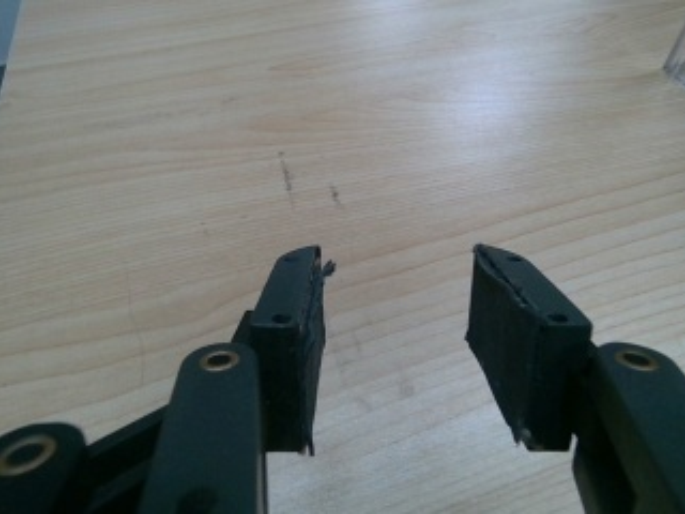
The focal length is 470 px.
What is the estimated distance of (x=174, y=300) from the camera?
0.19m

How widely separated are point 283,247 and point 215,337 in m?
0.05

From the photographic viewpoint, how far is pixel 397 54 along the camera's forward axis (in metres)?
0.30

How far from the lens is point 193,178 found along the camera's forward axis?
0.24 meters

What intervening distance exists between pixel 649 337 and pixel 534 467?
2.92 inches

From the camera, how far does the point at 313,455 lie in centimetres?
15.6

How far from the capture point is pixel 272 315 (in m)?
0.08

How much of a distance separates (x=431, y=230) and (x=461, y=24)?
0.20 metres

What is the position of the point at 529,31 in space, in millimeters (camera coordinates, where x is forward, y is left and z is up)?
(322, -131, 158)

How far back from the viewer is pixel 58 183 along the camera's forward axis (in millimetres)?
238

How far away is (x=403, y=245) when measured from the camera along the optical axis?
209 mm

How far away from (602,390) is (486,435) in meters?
0.10

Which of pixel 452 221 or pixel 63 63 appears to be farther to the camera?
pixel 63 63

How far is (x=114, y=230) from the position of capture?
21.8cm

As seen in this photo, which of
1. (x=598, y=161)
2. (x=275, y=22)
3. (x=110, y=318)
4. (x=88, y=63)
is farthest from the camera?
(x=275, y=22)

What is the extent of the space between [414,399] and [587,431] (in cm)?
9.9

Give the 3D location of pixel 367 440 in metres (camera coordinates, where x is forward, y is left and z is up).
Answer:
(0.159, -0.008, -0.063)

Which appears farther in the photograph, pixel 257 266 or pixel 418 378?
pixel 257 266

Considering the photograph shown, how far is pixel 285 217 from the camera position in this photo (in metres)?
0.22

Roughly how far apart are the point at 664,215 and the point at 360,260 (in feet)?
0.49

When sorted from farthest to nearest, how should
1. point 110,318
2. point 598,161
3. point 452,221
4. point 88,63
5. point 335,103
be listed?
point 88,63, point 335,103, point 598,161, point 452,221, point 110,318

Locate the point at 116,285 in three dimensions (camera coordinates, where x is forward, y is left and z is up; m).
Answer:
(0.199, 0.096, -0.012)

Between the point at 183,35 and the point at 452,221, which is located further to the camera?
the point at 183,35
